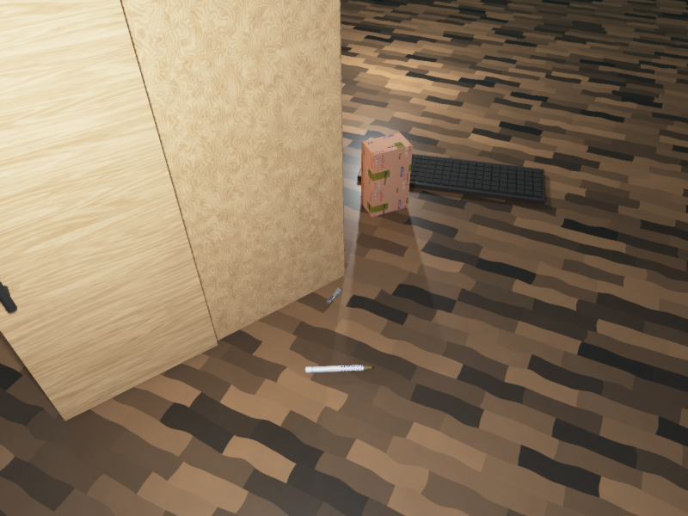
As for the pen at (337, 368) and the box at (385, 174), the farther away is the box.
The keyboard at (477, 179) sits 1.248 m from the camera.
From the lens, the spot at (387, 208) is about 1.174 m away.
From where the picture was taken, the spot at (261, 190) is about 0.795 m away.
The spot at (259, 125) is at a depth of 0.728 m.
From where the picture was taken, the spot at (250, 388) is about 0.853 m away.
